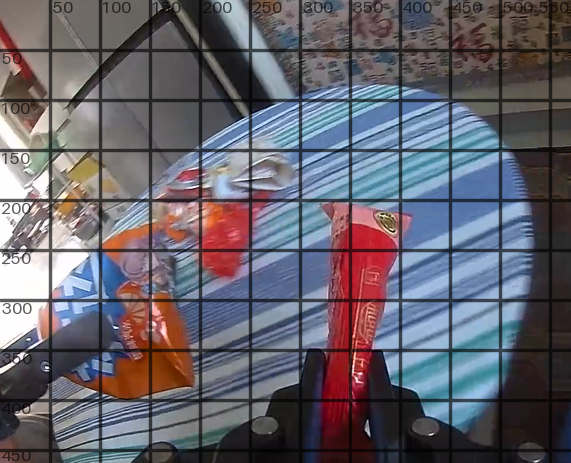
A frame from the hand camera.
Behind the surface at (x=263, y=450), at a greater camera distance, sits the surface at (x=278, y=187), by 12.2 in.
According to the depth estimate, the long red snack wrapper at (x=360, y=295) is 4.2 in from the camera.
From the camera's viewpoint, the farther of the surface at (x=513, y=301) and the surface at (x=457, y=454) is the surface at (x=513, y=301).
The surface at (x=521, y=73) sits 27.2 in from the camera.
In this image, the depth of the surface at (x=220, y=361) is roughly 10.1 in.
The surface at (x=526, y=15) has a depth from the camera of 22.4 in.
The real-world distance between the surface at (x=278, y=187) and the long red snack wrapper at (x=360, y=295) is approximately 11.1 in.
